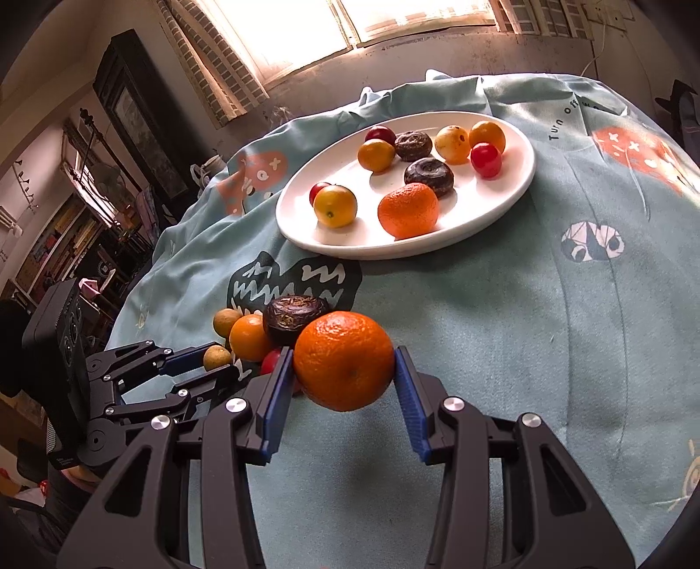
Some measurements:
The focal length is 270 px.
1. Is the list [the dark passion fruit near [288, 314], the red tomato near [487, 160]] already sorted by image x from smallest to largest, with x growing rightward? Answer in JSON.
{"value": "yes"}
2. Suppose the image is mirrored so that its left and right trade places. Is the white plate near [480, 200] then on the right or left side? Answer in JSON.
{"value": "left"}
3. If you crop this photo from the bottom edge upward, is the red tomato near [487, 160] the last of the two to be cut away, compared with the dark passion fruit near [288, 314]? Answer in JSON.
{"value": "yes"}
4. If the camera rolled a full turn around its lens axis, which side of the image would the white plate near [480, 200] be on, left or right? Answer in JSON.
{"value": "right"}
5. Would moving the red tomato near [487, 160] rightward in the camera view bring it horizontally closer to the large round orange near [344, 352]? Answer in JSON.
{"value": "no"}
